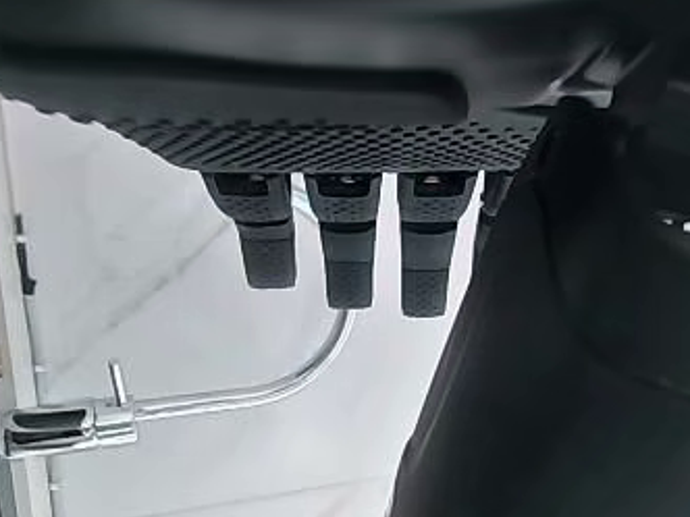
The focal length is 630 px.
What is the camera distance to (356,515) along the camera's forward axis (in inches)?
28.88

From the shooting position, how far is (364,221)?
0.169m

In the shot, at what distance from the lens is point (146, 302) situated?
670 millimetres

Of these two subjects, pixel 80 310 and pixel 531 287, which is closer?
pixel 531 287

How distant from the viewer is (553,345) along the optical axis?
2.36 inches

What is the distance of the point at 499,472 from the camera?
0.066 m

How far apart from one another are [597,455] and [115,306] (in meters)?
0.655

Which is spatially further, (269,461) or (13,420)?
(269,461)

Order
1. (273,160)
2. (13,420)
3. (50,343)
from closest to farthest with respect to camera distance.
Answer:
1. (273,160)
2. (13,420)
3. (50,343)

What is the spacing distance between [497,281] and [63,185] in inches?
25.89

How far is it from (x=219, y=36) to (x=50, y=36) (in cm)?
1.5

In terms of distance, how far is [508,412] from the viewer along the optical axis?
64 mm

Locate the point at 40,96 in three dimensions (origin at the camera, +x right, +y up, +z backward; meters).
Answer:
(-0.030, 0.016, -0.067)

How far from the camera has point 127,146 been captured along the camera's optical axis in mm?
663

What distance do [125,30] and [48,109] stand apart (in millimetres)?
18

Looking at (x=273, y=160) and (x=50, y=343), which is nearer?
(x=273, y=160)

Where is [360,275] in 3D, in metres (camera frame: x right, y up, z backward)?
(0.005, -0.006, -0.196)

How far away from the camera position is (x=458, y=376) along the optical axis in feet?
0.232

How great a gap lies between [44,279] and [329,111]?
25.46 inches

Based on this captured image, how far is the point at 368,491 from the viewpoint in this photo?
73.7cm

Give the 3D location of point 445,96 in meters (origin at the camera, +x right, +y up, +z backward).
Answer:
(0.010, 0.016, -0.064)

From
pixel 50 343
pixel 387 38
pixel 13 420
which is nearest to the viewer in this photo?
pixel 387 38
